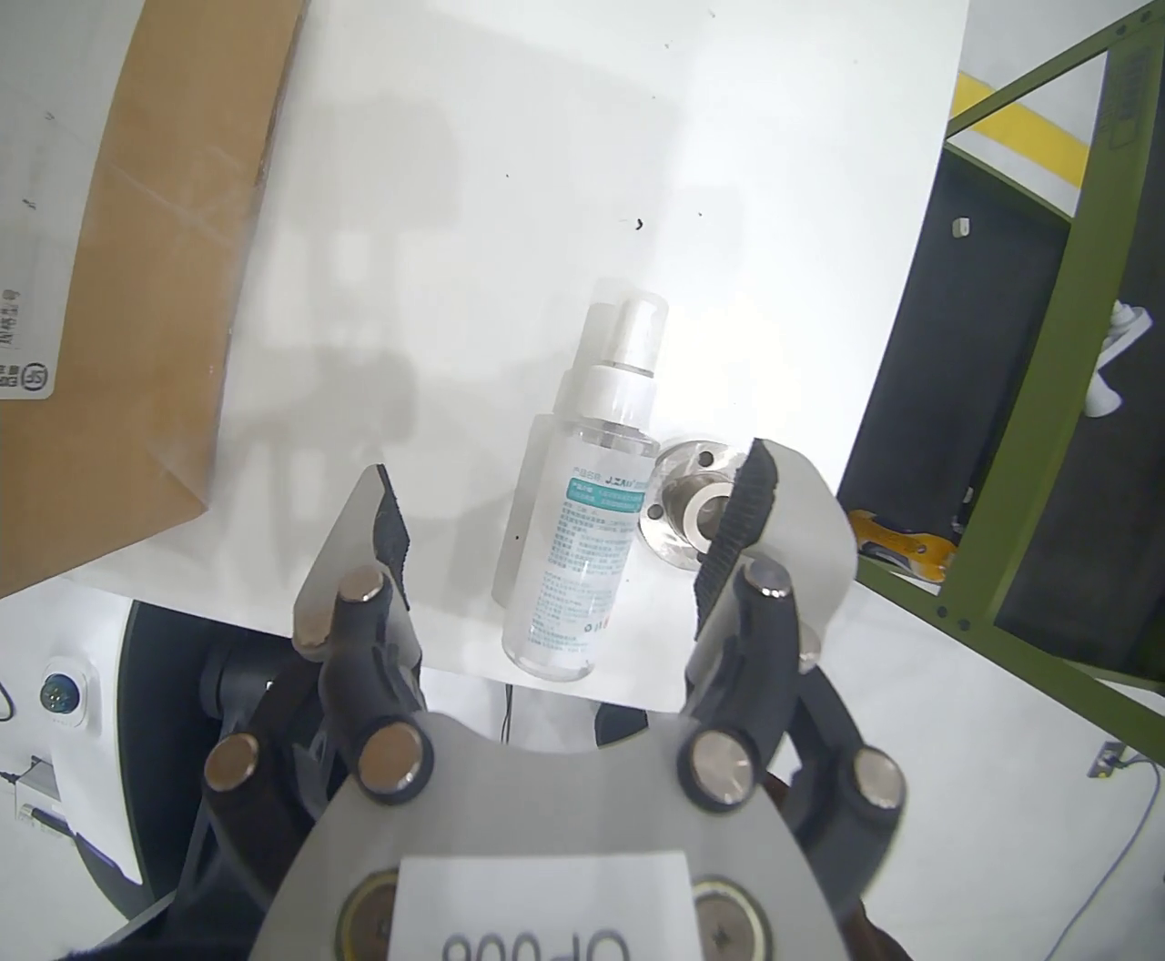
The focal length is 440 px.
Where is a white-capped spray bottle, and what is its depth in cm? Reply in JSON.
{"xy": [601, 459], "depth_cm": 14.8}
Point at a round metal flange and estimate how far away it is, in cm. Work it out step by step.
Pixel: (689, 485)
Opposite edges: (662, 557), (708, 441)
Size in the image = √((708 - 662)² + (557 - 441)²) = 125 px
Physical size ≈ 5.3 cm
Distance from the camera = focal length × physical size / size in the image = 440 × 5.3 / 125 = 18.7 cm
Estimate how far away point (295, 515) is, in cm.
18.3
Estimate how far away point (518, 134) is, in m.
0.161
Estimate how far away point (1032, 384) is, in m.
0.389
